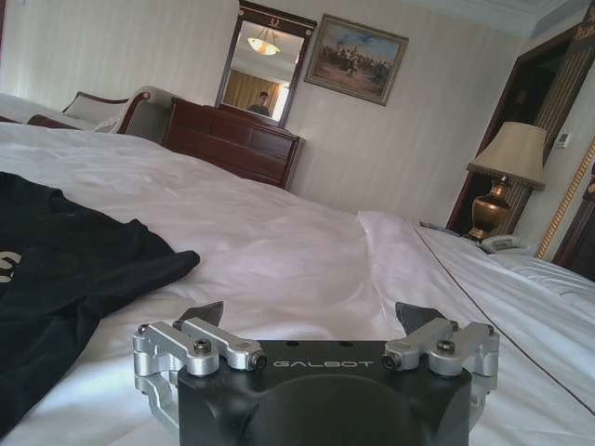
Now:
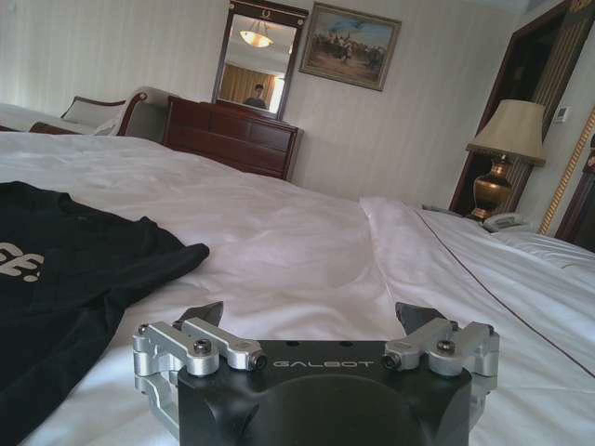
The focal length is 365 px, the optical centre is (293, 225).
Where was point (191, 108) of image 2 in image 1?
[193, 110]
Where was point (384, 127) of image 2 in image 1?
[385, 142]
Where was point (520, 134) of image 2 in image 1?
[521, 156]
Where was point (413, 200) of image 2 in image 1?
[411, 216]
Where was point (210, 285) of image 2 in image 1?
[197, 296]
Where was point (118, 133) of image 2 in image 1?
[118, 131]
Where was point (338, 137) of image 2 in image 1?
[339, 149]
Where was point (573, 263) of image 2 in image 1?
[571, 290]
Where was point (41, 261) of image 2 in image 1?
[17, 260]
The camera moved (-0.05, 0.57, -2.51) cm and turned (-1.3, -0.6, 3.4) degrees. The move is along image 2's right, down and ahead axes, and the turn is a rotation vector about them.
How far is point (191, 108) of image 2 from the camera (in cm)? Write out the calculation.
In image 1: (193, 110)
Lens distortion: small
With the camera's turn undone = (193, 110) rotated by (1.3, 0.6, -3.4) degrees = (189, 107)
Shift in x = 189 − 191 = -2 px, too small to triangulate
Estimated depth ≈ 314.1 cm
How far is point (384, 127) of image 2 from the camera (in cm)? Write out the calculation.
In image 1: (385, 142)
Lens distortion: small
With the camera's turn undone = (385, 142) rotated by (1.3, 0.6, -3.4) degrees = (384, 128)
Shift in y = 128 − 127 = 1 px, too small to triangulate
Estimated depth ≈ 344.8 cm
